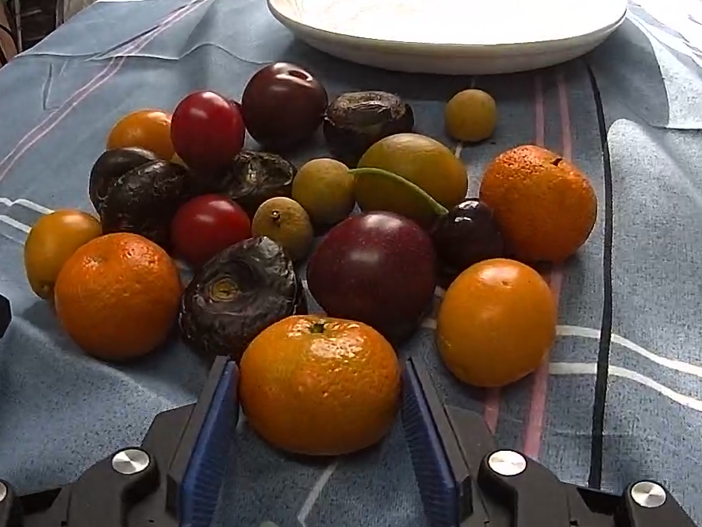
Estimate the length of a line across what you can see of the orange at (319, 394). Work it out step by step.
Actual span ≈ 3.5 cm
Endpoints: (319, 316), (319, 455)
Span in the image = 455 - 316 = 139 px
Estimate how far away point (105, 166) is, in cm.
19.6
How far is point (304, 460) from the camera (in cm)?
12.0
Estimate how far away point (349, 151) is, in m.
0.212
